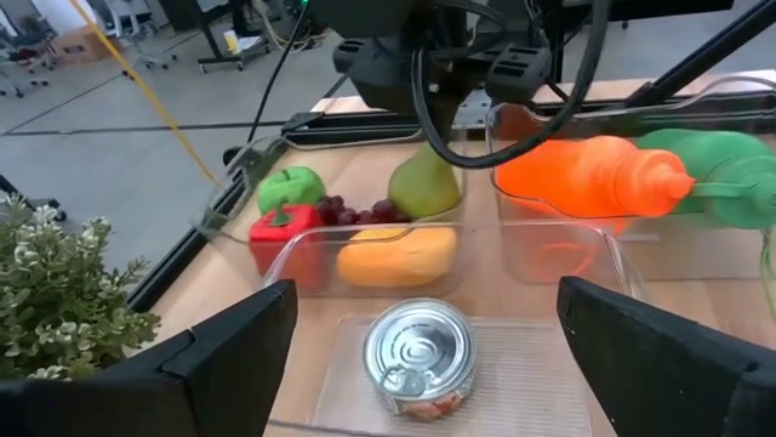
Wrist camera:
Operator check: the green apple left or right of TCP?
left
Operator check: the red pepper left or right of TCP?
left
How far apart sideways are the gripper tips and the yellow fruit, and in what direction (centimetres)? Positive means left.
0.8
